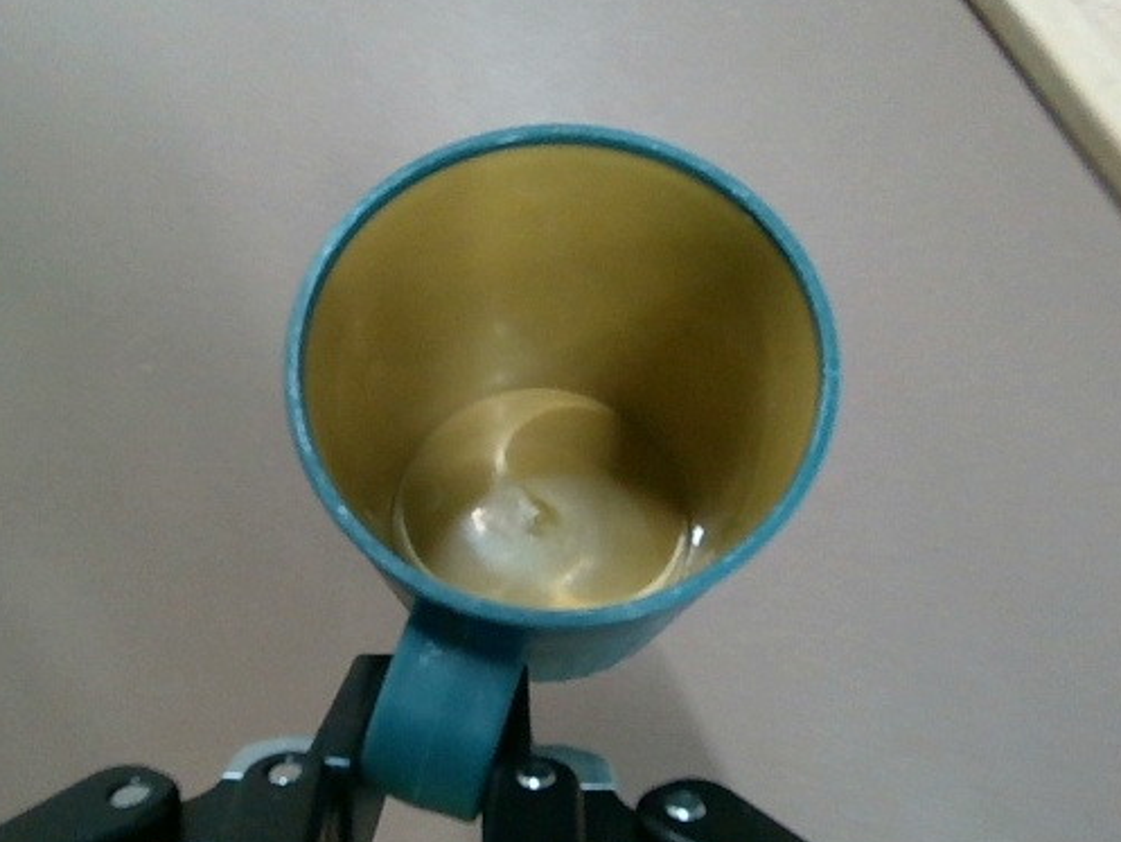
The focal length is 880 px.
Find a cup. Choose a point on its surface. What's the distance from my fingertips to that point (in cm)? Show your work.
Where the fingertips would meet: pixel (437, 742), depth ≈ 16.4 cm
Cup: pixel (562, 346), depth ≈ 17.9 cm
Ahead = object depth - fingertip depth = 17.9 - 16.4 = 1.5 cm
Right of the fingertips ≈ 2.5 cm
Down from the fingertips ≈ -7.5 cm
Distance = √(ahead² + right² + down²) = √(1.5² + 2.5² + (-7.5)²) = 8.0 cm
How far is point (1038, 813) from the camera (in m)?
0.27
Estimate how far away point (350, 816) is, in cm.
12.6
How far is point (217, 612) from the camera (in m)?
0.32
